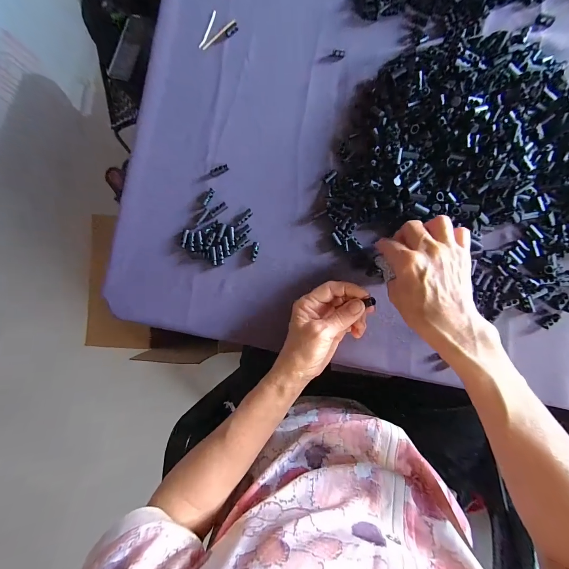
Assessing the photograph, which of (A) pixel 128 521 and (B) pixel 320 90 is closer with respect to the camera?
(A) pixel 128 521

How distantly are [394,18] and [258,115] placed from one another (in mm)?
204

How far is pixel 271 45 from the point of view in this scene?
372mm

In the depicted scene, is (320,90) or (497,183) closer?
(497,183)

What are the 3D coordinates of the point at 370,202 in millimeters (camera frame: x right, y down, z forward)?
(101, -96, 322)

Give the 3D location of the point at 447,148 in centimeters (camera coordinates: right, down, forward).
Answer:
(17.9, -14.9, 30.3)

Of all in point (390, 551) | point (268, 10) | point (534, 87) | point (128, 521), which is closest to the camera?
point (390, 551)

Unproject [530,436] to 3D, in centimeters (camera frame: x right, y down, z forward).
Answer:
(19.8, 12.2, 22.2)

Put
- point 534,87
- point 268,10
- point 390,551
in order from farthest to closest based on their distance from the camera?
point 268,10 → point 534,87 → point 390,551

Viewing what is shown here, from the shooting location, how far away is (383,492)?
0.877 ft

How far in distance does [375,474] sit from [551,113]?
0.422m

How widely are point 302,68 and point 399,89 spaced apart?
0.437 feet

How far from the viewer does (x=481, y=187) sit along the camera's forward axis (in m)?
0.303

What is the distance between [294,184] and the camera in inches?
13.90

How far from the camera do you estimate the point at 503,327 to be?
30.4cm

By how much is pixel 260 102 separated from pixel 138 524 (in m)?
0.483

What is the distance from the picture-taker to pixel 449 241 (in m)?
0.258

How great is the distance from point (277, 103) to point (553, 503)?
0.493m

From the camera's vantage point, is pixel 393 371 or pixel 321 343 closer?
pixel 321 343

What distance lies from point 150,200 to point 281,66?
25.0 cm

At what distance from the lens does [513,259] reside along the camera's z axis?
304mm

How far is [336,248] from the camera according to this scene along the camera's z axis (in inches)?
13.11

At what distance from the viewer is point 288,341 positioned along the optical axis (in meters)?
0.287
